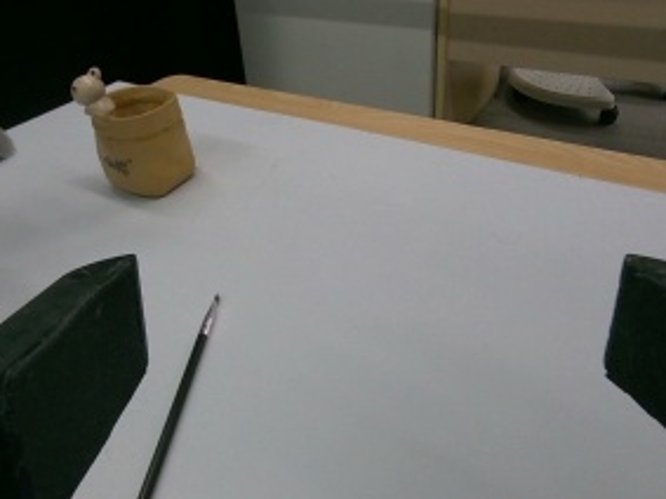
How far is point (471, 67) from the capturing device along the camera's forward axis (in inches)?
68.35

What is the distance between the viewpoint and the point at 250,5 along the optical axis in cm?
171.0

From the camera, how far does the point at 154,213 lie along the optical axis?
0.429 metres

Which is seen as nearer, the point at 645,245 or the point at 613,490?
the point at 613,490

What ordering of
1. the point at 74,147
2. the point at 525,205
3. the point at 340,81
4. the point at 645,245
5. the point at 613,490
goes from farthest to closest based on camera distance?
the point at 340,81
the point at 74,147
the point at 525,205
the point at 645,245
the point at 613,490

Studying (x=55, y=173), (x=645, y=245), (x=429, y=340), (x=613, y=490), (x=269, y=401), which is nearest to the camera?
(x=613, y=490)

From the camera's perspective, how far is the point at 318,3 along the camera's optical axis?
1596 millimetres

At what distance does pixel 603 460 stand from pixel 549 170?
0.864 feet

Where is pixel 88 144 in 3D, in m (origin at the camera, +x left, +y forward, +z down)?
(0.266, 0.549, -0.114)

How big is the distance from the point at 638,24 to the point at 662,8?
0.056 metres

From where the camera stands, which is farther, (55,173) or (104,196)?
(55,173)

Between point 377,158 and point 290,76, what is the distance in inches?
57.05

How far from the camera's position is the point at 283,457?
0.246 meters

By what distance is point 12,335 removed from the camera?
0.062 metres

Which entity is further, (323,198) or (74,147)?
(74,147)

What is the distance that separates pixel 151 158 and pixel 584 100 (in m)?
1.727

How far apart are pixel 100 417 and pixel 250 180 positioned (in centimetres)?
39.8

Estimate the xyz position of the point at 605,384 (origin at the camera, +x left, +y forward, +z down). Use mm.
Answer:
(-140, 264, 69)

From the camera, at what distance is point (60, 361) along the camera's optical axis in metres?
0.064

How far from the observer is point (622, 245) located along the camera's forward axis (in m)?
0.348

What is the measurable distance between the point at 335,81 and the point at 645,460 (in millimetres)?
1657

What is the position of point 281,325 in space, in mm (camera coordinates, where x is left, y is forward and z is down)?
(32, 315, 47)

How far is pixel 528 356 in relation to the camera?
0.924 feet
